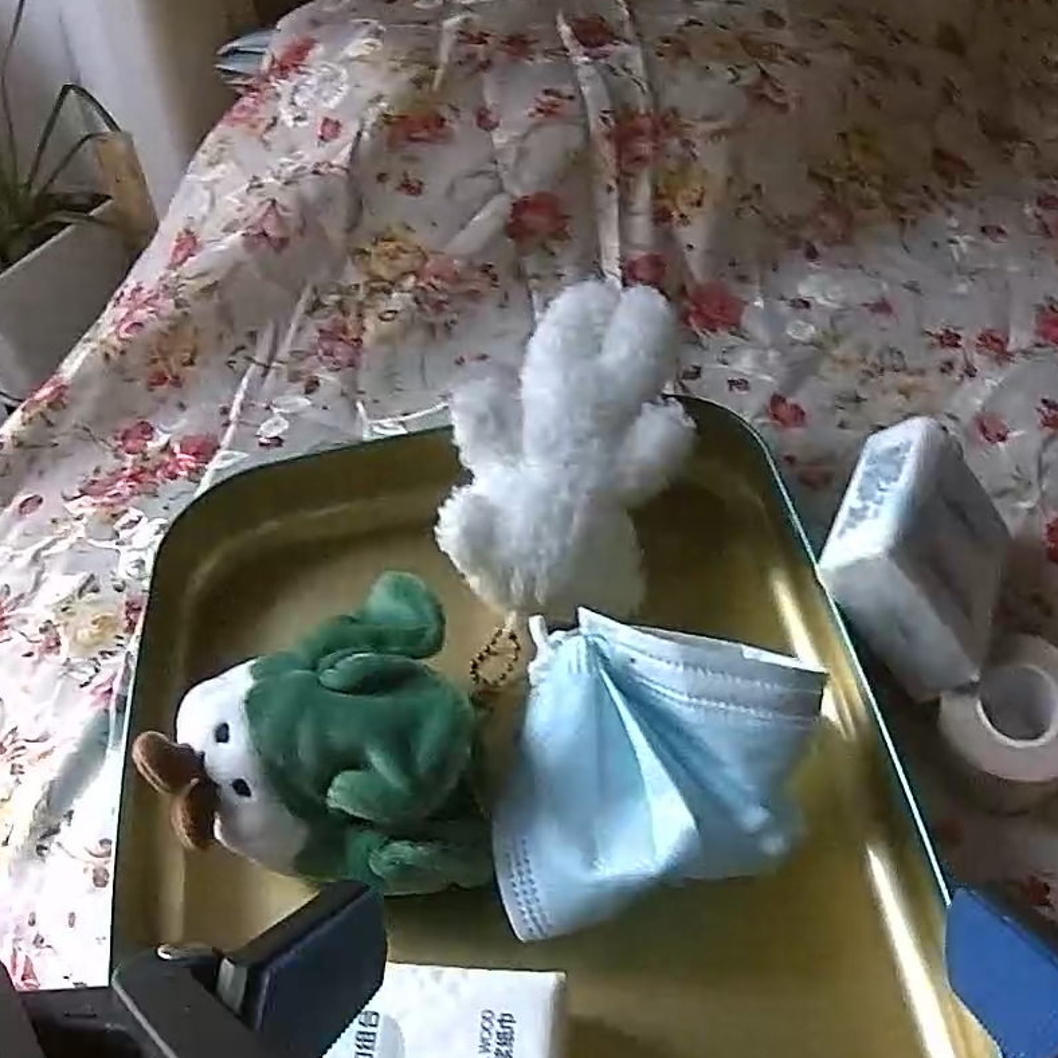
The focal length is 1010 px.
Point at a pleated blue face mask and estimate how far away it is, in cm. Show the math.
Location: (659, 747)
Endpoints: (510, 766), (799, 826)
Apparent size = √((799 − 510)² + (826 − 766)²) = 295 px
Actual size ≈ 7.5 cm
Distance from the camera = focal length × actual size ÷ apparent size = 1010 × 7.5 ÷ 295 = 25.7 cm
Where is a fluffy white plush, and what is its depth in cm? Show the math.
Location: (569, 443)
Endpoints: (455, 434), (682, 462)
Apparent size = √((682 − 455)² + (462 − 434)²) = 229 px
Actual size ≈ 7.1 cm
Distance from the camera = focal length × actual size ÷ apparent size = 1010 × 7.1 ÷ 229 = 31.3 cm
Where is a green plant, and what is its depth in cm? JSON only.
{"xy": [10, 202], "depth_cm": 52.4}
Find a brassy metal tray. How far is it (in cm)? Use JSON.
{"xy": [786, 1007], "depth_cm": 24.4}
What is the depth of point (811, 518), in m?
0.340
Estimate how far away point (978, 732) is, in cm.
27.8
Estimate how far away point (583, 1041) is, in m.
0.240
